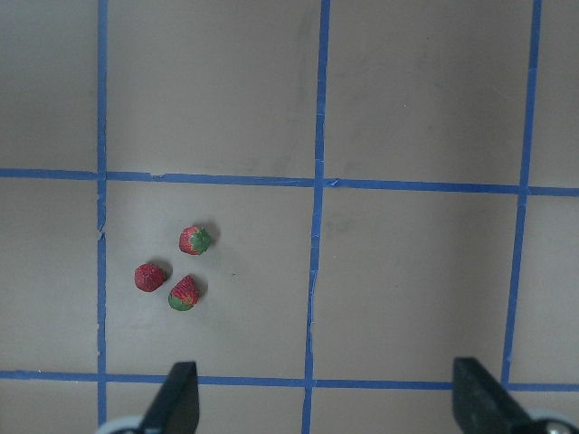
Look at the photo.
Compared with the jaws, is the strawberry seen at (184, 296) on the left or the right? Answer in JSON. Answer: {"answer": "left"}
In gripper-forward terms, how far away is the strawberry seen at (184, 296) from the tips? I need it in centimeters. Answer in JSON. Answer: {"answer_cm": 28.6}
